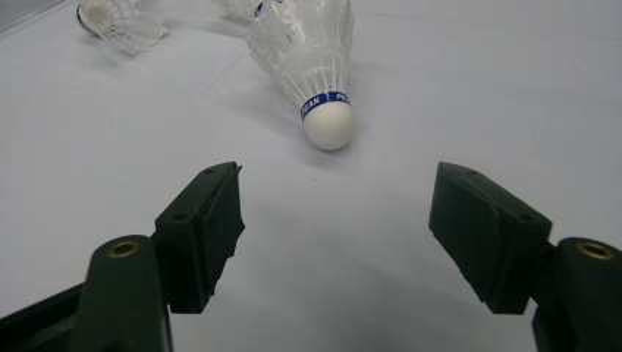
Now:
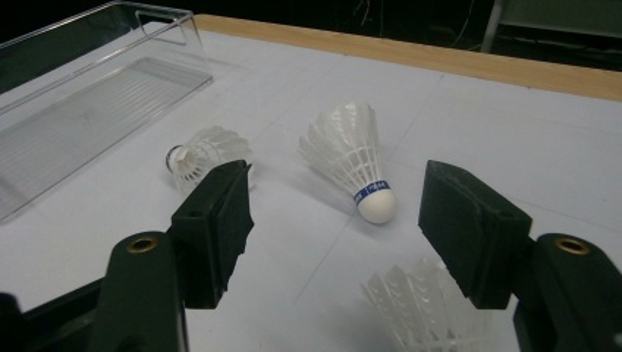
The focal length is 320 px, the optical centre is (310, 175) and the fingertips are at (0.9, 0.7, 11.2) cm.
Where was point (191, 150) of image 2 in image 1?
[101, 4]
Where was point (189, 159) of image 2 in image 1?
[102, 15]
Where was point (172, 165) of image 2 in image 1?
[84, 19]
